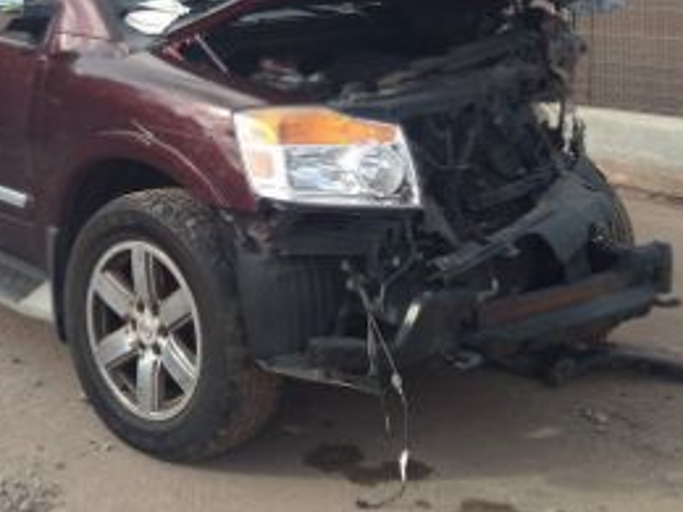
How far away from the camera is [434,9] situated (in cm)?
438

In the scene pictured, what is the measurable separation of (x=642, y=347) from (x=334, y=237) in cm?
189

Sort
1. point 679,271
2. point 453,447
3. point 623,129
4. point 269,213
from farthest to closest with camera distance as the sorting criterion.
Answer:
1. point 623,129
2. point 679,271
3. point 453,447
4. point 269,213

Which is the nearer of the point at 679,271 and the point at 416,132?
the point at 416,132

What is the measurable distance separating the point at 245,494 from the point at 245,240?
810 mm

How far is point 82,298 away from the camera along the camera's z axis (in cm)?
390

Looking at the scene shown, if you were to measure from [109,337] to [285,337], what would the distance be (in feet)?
2.40

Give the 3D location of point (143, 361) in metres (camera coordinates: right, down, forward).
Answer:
(-0.64, 0.34, 3.75)

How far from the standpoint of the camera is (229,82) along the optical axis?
11.8 feet

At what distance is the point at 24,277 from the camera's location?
4335 millimetres

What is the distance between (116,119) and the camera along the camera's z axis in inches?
147

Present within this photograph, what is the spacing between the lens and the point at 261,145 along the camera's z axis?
3380 mm

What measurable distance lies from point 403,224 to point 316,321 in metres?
0.38

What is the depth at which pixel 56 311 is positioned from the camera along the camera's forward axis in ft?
13.4

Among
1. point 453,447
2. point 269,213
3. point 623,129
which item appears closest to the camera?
point 269,213

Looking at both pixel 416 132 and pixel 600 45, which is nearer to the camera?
pixel 416 132

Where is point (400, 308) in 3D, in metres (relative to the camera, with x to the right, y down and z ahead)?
(0.16, 0.15, 3.48)

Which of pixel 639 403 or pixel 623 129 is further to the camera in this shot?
pixel 623 129

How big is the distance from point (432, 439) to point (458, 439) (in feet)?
0.28

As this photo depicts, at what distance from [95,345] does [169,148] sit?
76cm

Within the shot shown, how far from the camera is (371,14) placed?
431cm

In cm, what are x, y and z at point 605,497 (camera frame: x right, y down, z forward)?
(78, 72, 375)

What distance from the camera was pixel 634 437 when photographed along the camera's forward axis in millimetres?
4161
